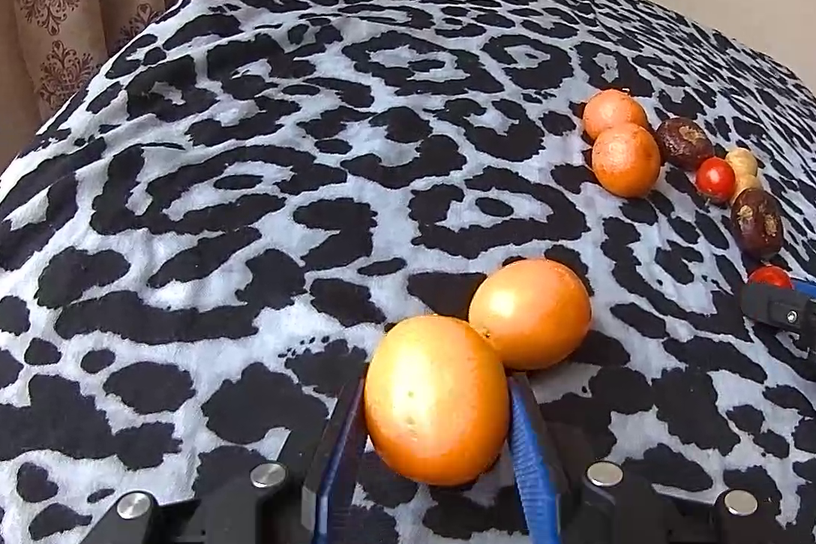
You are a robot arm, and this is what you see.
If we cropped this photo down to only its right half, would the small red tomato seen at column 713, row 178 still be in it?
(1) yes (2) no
(1) yes
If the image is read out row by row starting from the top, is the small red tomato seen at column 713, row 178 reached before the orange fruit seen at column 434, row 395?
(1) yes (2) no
(1) yes
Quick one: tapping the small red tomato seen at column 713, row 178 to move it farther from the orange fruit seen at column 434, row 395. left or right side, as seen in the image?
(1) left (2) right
(1) left
